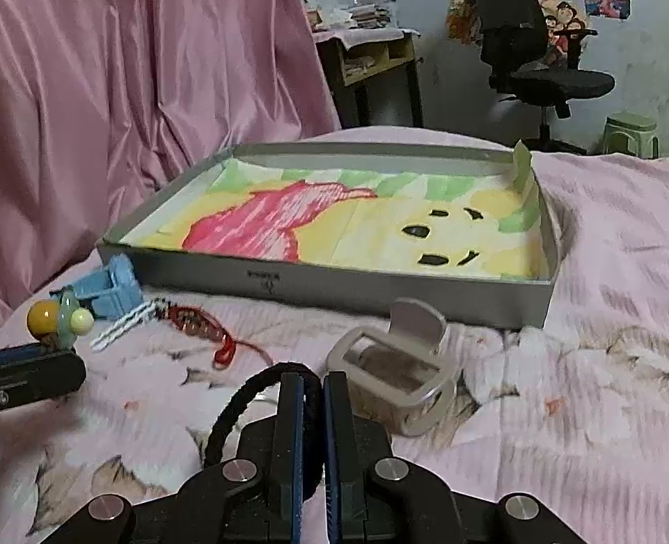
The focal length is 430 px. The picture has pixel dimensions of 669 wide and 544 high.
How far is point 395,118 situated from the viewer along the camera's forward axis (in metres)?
2.153

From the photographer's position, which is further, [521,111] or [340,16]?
[521,111]

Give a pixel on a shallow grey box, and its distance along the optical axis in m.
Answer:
[328,288], 0.262 m

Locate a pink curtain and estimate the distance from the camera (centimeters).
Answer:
(24, 51), 40.7 centimeters

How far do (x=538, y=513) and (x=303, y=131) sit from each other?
1119 mm

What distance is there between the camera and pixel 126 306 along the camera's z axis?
26.9cm

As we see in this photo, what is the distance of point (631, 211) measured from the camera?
1.155 feet

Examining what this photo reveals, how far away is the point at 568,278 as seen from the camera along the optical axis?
10.78 inches

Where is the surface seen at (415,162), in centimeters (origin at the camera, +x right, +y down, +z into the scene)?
(9.0, -11.9, 45.3)

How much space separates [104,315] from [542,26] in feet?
6.741

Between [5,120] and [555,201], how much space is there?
64.8 cm

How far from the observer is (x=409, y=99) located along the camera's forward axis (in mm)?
2065

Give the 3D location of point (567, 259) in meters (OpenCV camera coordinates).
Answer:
(0.172, -0.010, 0.284)

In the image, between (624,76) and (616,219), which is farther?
(624,76)

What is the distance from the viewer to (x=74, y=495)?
13.6 centimetres

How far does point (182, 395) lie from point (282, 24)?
108.4cm

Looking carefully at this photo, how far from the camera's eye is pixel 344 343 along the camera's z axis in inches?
8.54

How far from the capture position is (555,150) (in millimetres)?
1717

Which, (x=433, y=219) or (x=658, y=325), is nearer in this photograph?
(x=658, y=325)
